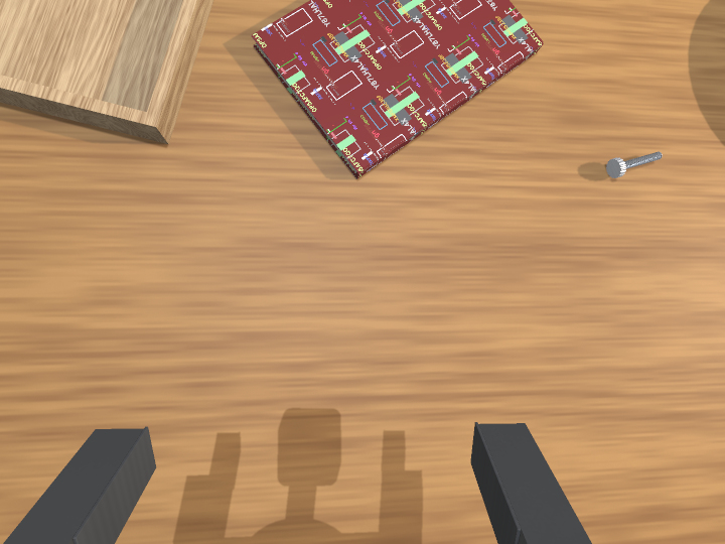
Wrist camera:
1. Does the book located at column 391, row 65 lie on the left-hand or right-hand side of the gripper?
right
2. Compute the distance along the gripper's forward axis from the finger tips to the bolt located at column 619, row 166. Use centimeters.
roughly 22.6cm
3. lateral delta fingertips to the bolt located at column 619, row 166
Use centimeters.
20.2cm to the right
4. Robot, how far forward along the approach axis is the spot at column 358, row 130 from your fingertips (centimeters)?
roughly 22.1cm
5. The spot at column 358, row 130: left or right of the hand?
right
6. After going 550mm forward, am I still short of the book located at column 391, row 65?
no
